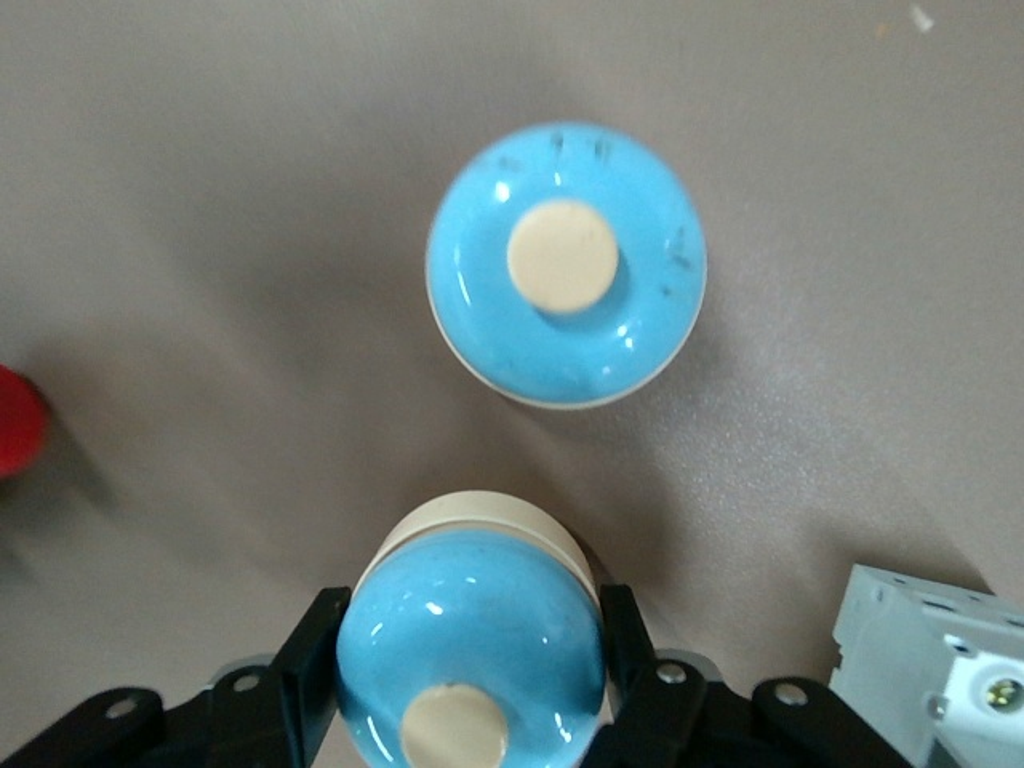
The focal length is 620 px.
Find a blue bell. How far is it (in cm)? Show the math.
Location: (471, 618)
Edge pixels: (340, 629), (602, 629)
Size in the image = 602 − 340 = 262 px
Real size ≈ 5.4 cm
Distance = focal length × real size / size in the image = 620 × 5.4 / 262 = 12.8 cm
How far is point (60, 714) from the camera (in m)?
0.182
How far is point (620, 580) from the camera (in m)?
0.160
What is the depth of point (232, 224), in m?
0.158
